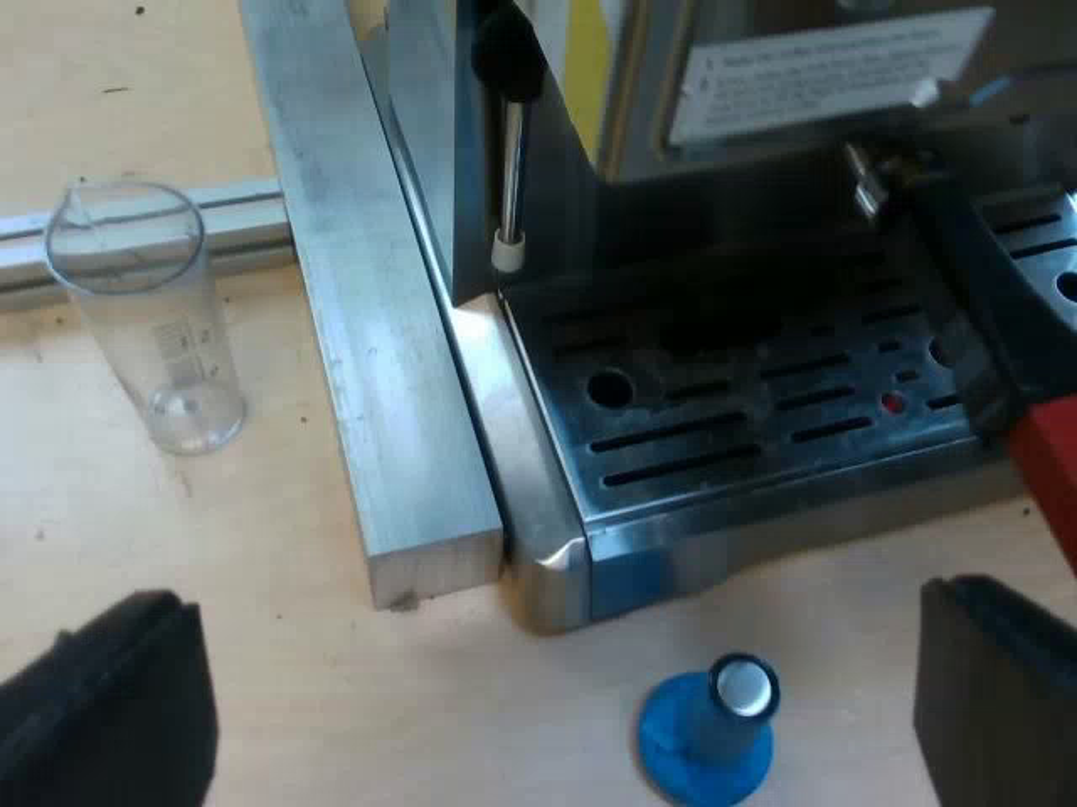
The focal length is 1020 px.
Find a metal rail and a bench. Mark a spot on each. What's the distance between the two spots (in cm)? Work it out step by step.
Metal rail: pixel (360, 337), depth ≈ 41.6 cm
Bench: pixel (253, 553), depth ≈ 41.9 cm
Gap across the image ≈ 9.9 cm
Depth gap = 41.9 − 41.6 = 0.3 cm
Distance = √(gap across the image² + depth gap²) = √(9.9² + 0.3²) = 9.9 cm
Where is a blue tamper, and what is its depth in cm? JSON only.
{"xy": [705, 735], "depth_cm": 35.1}
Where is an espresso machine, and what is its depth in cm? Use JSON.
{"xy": [758, 404], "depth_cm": 41.0}
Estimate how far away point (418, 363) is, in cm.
41.2
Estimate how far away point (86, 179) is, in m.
0.514
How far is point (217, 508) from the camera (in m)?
0.427
